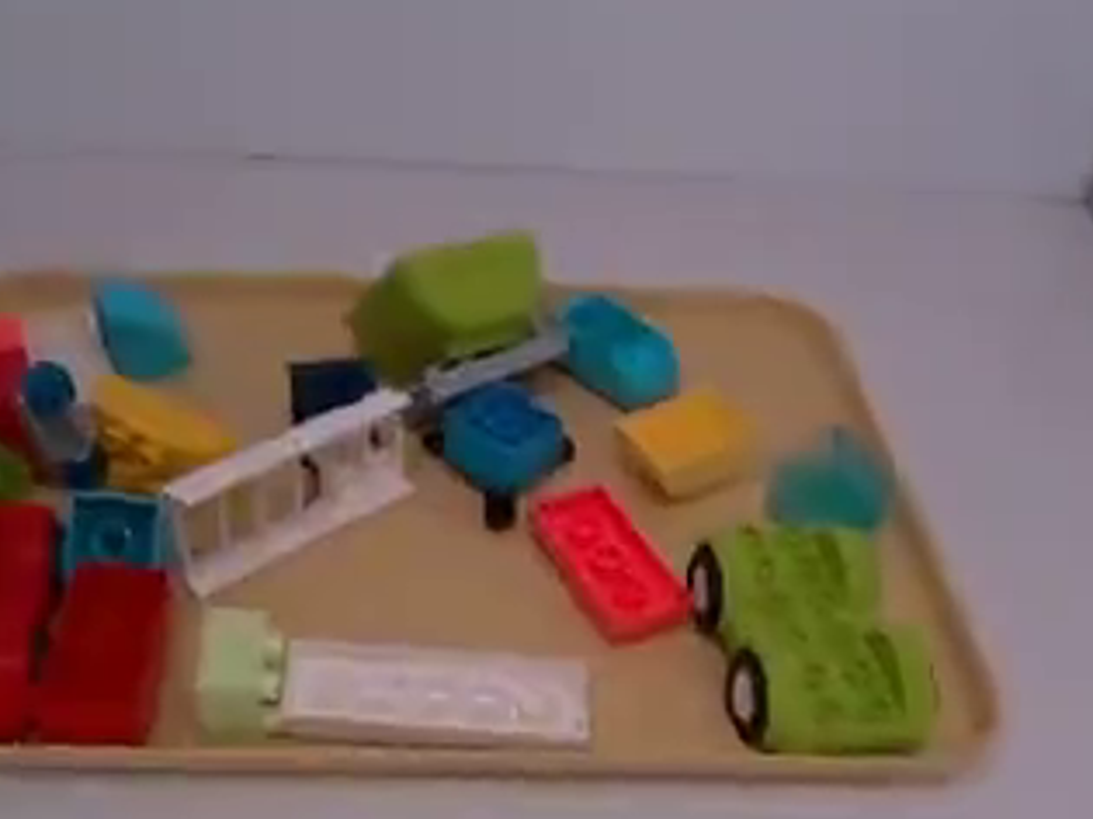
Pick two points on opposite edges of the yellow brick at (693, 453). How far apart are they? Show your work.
Real span ≈ 4.0 cm
Edges: (669, 397), (709, 489)
Span in the image = √((709 − 669)² + (489 − 397)²) = 100 px
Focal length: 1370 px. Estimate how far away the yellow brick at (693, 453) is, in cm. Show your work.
Depth = focal length × real span ÷ span in the image = 1370 × 4.0 ÷ 100 = 54.8 cm
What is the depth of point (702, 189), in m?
0.709
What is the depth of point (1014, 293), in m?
0.655
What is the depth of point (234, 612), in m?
0.424
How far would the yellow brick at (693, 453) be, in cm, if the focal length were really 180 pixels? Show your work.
Depth = focal length × real span ÷ span in the image = 180 × 4.0 ÷ 100 = 7.2 cm
